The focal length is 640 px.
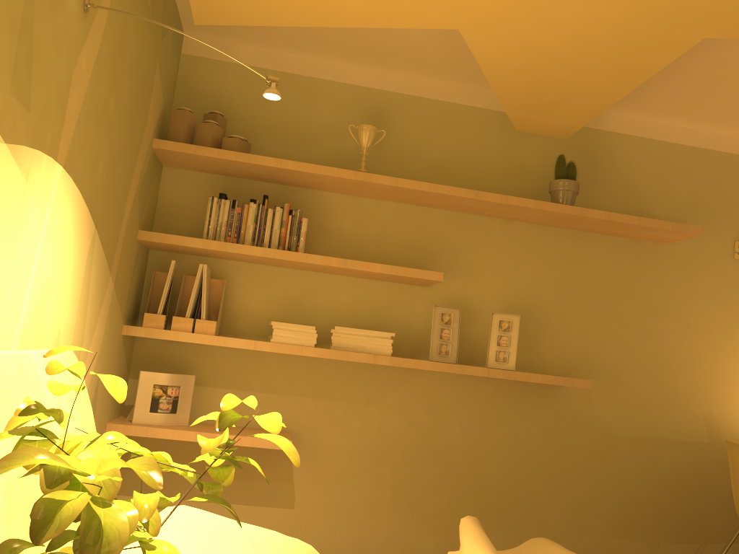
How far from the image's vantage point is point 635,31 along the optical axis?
7.08 ft

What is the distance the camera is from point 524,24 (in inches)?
86.4

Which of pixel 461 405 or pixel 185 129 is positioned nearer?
pixel 185 129

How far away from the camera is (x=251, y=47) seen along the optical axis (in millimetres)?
3146

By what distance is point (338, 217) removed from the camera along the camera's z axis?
123 inches

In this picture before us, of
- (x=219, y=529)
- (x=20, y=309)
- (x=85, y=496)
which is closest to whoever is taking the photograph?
(x=85, y=496)

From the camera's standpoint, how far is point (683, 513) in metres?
3.28

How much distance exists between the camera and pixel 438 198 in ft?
9.90

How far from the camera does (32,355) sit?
1466 millimetres

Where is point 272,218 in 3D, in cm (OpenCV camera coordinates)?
(-43, -26, 284)

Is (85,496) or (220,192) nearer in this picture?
(85,496)

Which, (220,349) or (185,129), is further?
(220,349)

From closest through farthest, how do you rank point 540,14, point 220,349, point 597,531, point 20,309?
point 20,309 < point 540,14 < point 220,349 < point 597,531

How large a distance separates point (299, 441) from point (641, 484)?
1.75 m

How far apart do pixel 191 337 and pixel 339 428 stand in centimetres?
84

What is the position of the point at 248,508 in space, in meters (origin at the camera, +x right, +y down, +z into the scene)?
(-0.55, 1.06, 2.93)

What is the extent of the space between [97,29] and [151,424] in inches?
62.4

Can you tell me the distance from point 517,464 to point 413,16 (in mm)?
2131

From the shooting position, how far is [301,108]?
3156mm

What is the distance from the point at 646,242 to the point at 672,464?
1161 millimetres

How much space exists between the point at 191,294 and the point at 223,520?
4.61 feet

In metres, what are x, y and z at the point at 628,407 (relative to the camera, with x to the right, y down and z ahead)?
(1.33, 0.67, 3.28)

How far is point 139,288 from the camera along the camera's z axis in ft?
9.41
